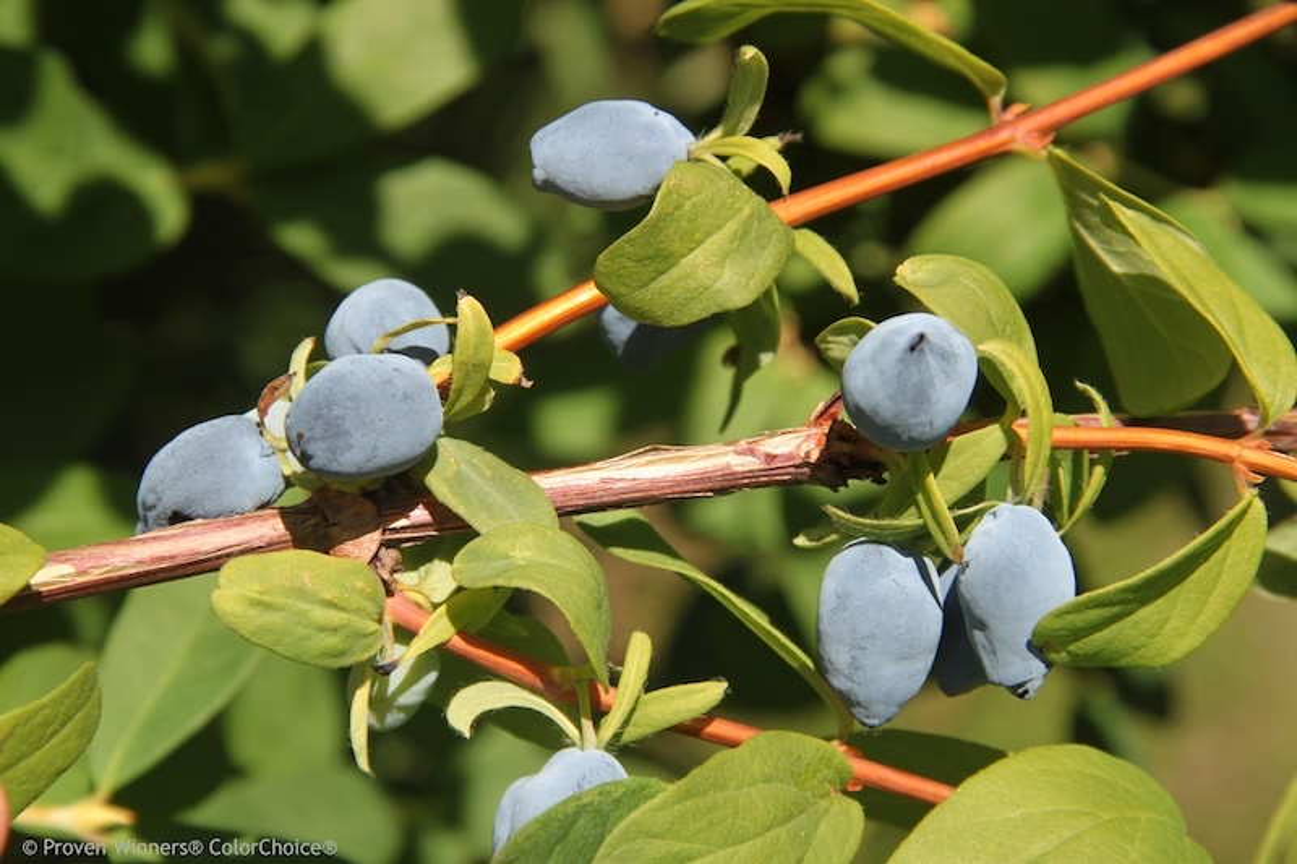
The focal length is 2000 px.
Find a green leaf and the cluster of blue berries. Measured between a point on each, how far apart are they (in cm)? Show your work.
Green leaf: pixel (1056, 812), depth ≈ 20.3 cm
Cluster of blue berries: pixel (908, 585), depth ≈ 20.0 cm
Difference across the image ≈ 2.8 cm
Depth difference = 20.3 - 20.0 = 0.3 cm
Straight-line distance = √(difference across the image² + depth difference²) = √(2.8² + 0.3²) = 2.8 cm
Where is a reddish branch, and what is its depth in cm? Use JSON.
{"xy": [607, 697], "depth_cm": 20.3}
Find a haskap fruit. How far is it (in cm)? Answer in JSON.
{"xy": [1012, 592], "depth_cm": 19.7}
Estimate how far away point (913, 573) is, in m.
0.201
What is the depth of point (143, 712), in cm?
26.8
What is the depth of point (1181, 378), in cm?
22.8
